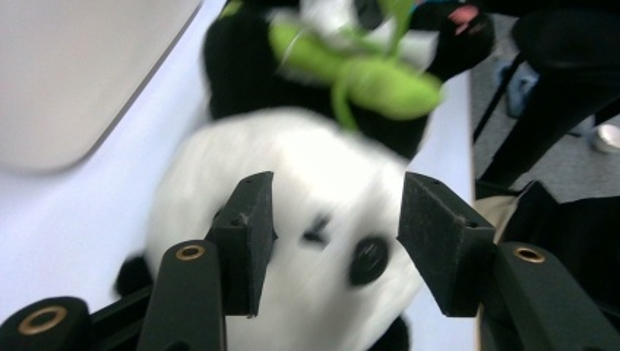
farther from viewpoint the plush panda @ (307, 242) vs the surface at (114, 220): surface at (114, 220)
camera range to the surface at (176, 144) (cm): 24.6
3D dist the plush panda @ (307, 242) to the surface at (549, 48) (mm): 359
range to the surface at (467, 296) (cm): 7.1
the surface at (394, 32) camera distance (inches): 5.6
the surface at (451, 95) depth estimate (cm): 30.9
